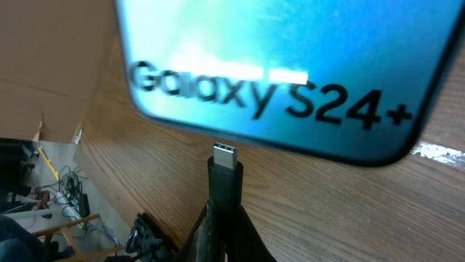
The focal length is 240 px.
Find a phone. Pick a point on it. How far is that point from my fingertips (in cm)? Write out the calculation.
Where the fingertips would meet: pixel (229, 216), depth: about 9.5 cm
Phone: pixel (306, 76), depth: about 5.2 cm
Forward = object depth - fingertip depth = 5.2 - 9.5 = -4.3 cm
Right of the fingertips: about 1.7 cm
Down from the fingertips: about -4.7 cm
Total distance = sqrt(forward^2 + right^2 + down^2) = sqrt((-4.3)^2 + 1.7^2 + (-4.7)^2) = 6.6 cm
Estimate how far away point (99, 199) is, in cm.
220.1
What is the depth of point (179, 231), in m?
0.480
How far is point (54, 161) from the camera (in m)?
2.824
